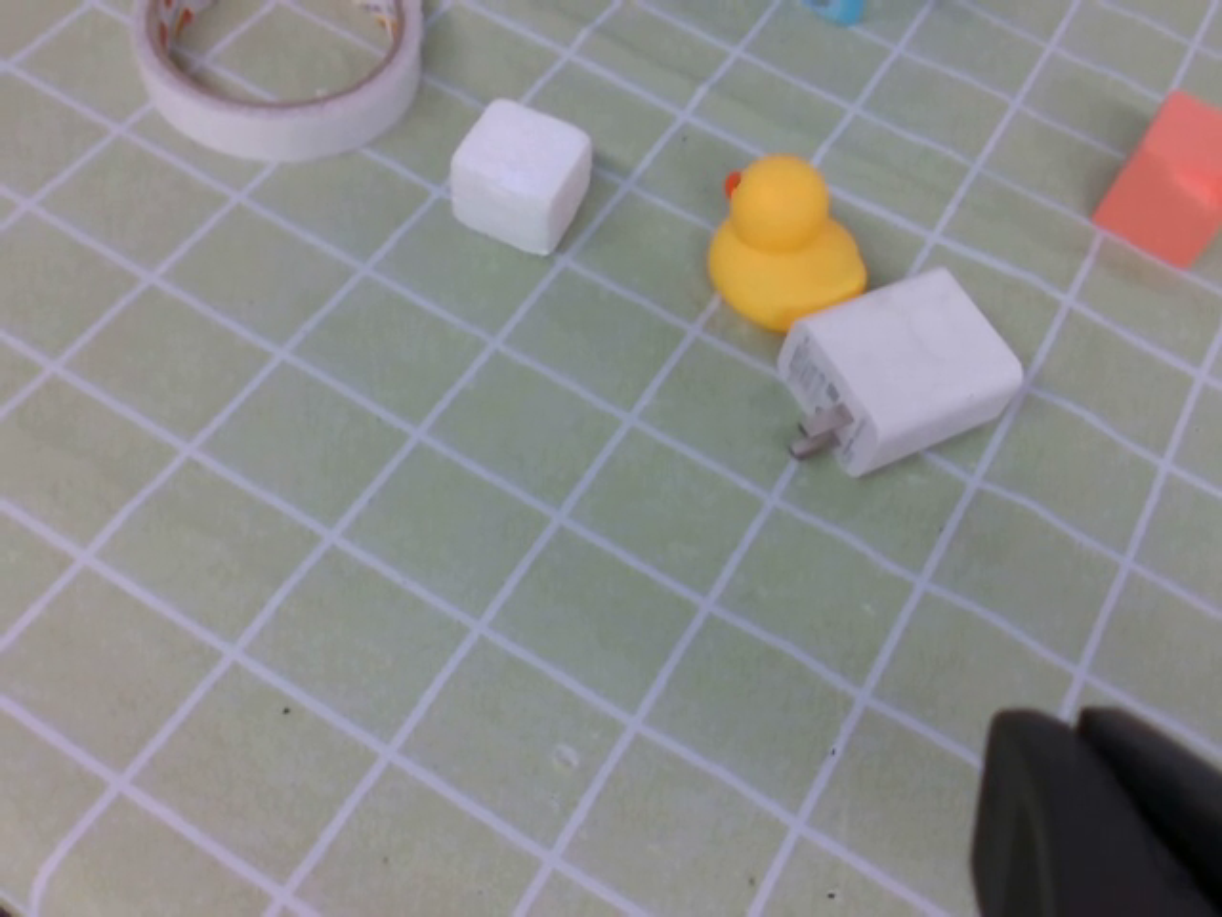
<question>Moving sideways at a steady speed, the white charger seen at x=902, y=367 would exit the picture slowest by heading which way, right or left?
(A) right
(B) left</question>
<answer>(B) left</answer>
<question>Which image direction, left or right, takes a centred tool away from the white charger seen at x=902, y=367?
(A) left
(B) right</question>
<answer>(A) left</answer>
